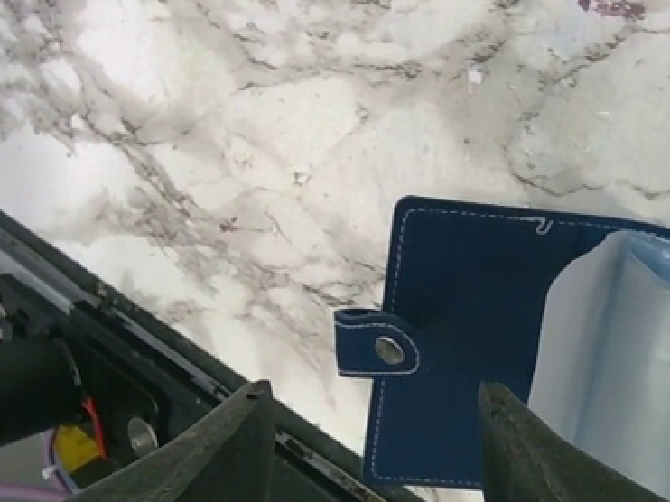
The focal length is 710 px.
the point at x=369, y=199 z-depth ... 29.1cm
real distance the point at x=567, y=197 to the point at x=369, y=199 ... 8.6cm
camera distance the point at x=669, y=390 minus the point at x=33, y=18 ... -24.6cm
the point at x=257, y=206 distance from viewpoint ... 33.8cm
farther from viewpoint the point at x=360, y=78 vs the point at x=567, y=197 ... the point at x=360, y=78
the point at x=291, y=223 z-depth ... 32.3cm
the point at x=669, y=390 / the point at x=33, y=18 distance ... 40.7cm
